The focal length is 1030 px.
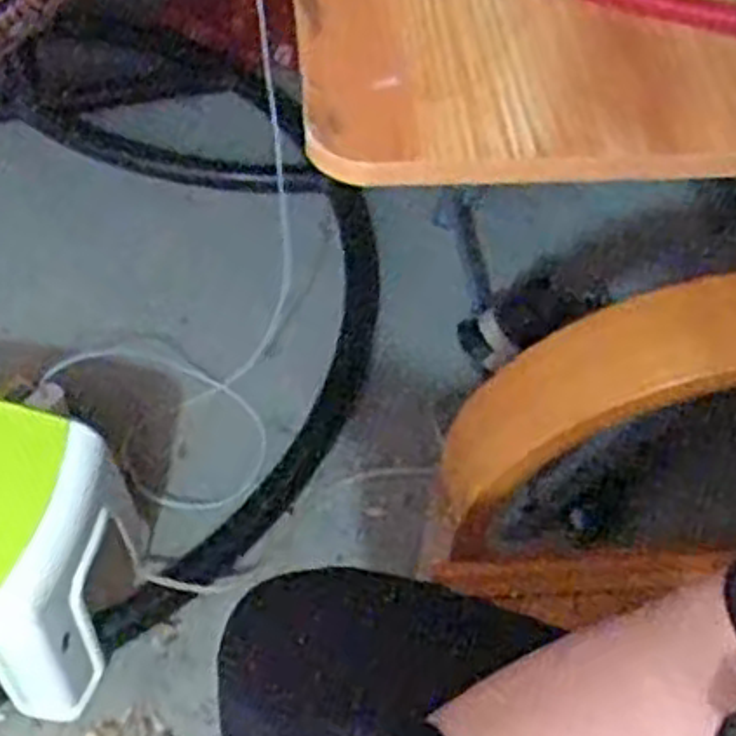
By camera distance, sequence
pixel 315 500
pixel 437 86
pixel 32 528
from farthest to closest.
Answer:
pixel 315 500, pixel 32 528, pixel 437 86

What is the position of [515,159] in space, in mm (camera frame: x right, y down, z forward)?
(73, -103, 510)

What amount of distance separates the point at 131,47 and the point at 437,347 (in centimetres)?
71.0

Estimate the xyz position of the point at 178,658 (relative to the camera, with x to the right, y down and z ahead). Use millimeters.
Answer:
(-186, 282, 1017)

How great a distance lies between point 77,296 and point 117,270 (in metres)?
0.061

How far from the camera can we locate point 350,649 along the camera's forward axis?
1.894ft

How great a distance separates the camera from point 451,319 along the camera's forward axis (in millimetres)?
1352

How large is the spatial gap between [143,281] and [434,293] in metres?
0.375

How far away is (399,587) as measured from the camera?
0.602 meters

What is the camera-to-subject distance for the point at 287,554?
1.103 m

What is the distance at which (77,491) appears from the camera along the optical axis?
930mm

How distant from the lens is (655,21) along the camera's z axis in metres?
0.587

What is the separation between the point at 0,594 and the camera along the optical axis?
2.824 feet

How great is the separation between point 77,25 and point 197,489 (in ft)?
2.586

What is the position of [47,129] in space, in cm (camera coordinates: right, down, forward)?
(-45.7, -34.0, 140.8)

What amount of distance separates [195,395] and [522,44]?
2.452ft

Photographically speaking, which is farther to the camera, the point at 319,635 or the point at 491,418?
the point at 491,418

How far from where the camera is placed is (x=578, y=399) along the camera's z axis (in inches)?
24.28

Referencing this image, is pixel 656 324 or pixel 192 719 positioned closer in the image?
pixel 656 324

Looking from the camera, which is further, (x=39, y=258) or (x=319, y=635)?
(x=39, y=258)

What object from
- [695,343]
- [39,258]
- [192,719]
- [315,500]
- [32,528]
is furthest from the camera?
[39,258]

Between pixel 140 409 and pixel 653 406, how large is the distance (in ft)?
2.444

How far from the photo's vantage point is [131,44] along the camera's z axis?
1576 millimetres
